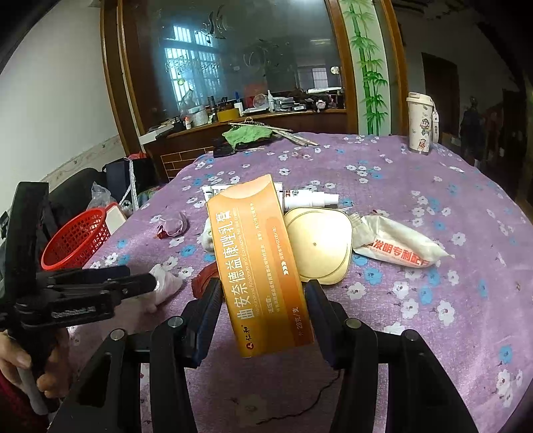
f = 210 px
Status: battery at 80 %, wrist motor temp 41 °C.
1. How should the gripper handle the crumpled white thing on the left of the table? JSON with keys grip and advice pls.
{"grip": "gentle pinch", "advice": "It looks soft and light, so close slowly and lift straight up without dragging it."}
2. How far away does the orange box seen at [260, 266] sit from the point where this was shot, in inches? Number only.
4.5
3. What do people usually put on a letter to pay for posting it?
A postage stamp
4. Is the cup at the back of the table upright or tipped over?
The cup is standing upright.
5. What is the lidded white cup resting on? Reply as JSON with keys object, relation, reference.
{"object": "lidded white cup", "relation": "on", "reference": "table with purple floral cover"}
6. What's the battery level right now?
The battery is at 80 %.
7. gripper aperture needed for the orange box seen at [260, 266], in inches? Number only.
1.8
